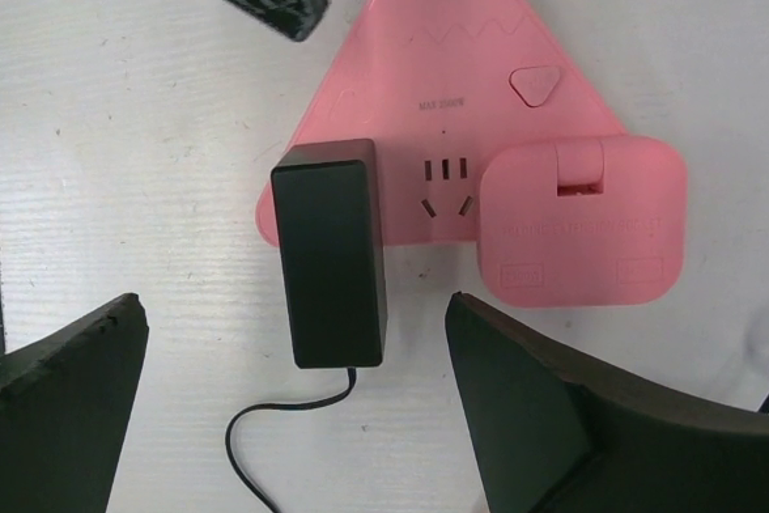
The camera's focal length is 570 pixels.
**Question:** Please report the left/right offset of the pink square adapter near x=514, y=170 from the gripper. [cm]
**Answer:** Approximately 7.3 cm right.

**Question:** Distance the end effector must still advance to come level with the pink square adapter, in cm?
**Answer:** About 5.8 cm, forward only.

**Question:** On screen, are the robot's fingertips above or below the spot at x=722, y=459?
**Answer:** The robot's fingertips appear above the spot at x=722, y=459 in the photo.

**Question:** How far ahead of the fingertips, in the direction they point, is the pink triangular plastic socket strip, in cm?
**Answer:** About 9.0 cm, forward only.

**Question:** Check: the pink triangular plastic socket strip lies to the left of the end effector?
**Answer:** No

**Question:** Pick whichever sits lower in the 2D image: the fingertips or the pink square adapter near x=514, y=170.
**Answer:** The fingertips are lower in the 2D image.

